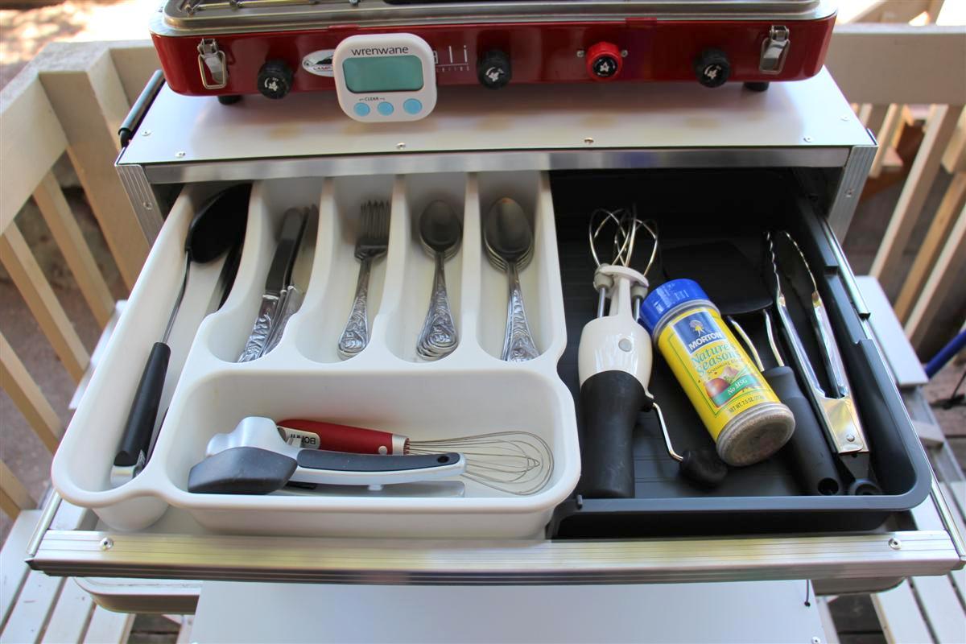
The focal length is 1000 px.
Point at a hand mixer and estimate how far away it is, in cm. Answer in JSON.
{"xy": [621, 369], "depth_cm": 74.5}
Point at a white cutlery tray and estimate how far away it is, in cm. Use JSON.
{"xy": [330, 377], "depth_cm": 71.5}
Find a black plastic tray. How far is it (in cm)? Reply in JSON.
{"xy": [771, 477], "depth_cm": 72.2}
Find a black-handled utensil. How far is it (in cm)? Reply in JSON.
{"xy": [201, 250], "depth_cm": 84.3}
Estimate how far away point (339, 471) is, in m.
0.683
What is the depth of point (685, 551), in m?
0.670
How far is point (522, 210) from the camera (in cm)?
88.3
